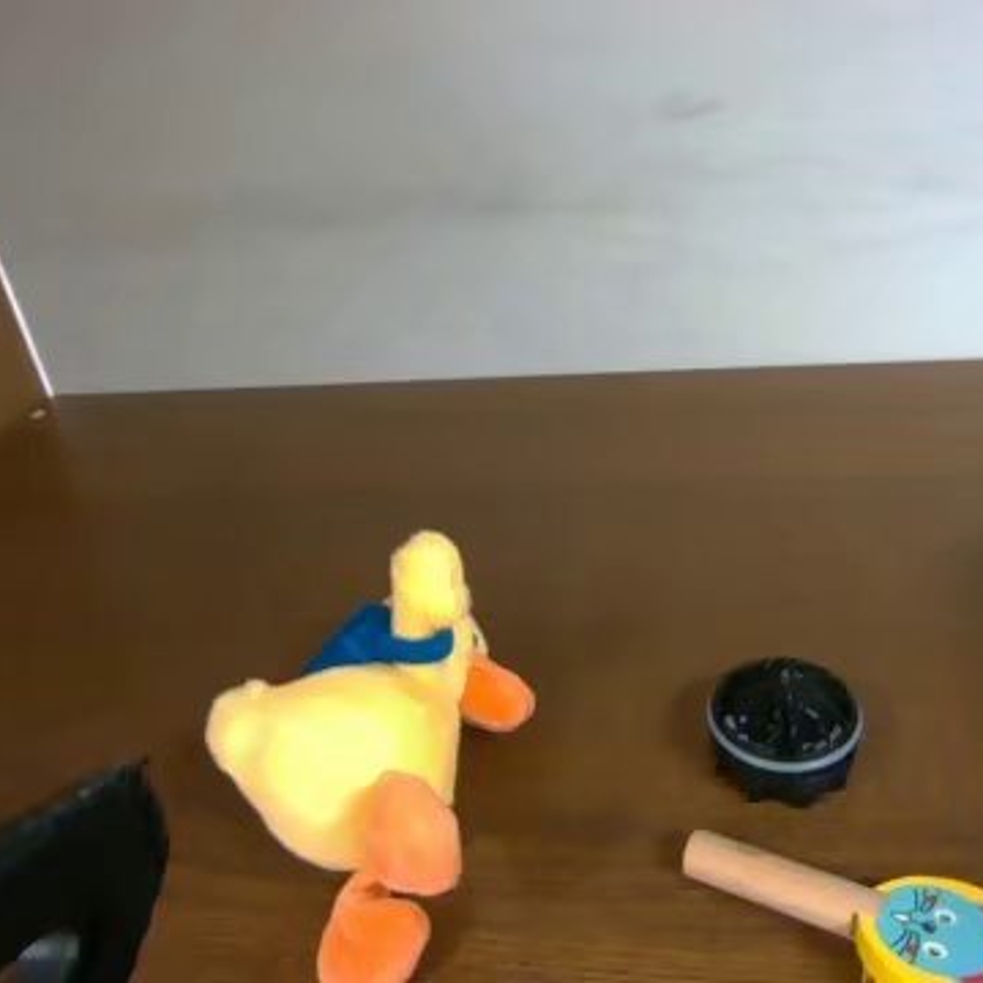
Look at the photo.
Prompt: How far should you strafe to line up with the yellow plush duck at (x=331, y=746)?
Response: 77 millimetres left

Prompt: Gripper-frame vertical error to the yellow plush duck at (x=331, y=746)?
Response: 114 millimetres down

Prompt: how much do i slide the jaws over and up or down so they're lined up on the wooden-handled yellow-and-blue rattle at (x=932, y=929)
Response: 94 millimetres right; 138 millimetres down

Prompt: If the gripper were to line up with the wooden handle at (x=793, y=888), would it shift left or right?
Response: Right

